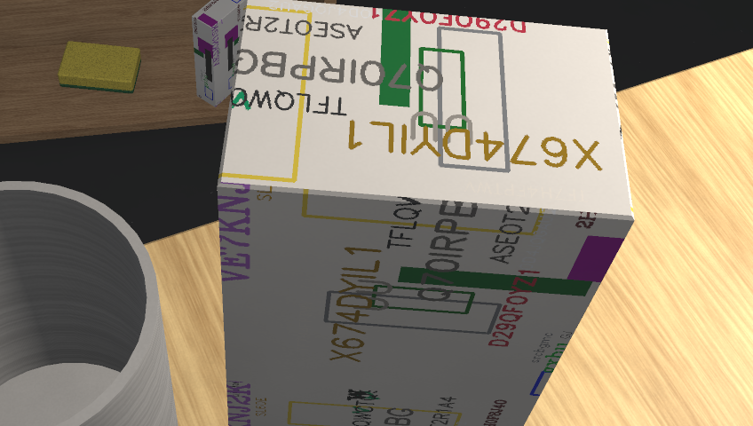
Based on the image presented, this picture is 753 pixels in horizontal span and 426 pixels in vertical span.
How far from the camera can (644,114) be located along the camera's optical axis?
18.52 inches

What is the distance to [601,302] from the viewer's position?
40.9 cm

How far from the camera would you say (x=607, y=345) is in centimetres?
39.8

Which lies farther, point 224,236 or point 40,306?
point 40,306

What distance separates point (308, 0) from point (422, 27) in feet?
4.411

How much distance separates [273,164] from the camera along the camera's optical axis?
23.2cm

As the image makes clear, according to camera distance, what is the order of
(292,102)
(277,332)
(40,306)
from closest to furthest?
(292,102) < (277,332) < (40,306)

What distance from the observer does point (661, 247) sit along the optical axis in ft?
1.403

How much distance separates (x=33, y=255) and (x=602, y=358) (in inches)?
8.44

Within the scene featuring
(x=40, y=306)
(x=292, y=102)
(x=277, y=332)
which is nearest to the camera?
(x=292, y=102)

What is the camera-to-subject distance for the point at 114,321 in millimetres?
333

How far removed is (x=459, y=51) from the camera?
258mm

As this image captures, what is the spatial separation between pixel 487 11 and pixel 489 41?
159.0cm

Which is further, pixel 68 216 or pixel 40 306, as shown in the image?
pixel 40 306

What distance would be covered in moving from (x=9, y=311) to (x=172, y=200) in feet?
3.926

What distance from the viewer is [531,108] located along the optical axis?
0.819 feet

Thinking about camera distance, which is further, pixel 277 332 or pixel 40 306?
pixel 40 306

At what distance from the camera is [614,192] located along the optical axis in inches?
9.33

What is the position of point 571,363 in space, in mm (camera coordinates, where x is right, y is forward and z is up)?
(75, 392, -58)

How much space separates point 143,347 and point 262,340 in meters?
0.040

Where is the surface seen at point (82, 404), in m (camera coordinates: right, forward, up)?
(-0.104, 0.358, -0.067)

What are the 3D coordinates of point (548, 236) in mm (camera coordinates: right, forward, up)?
(41, 240, -6)

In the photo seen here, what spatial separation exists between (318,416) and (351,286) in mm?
83
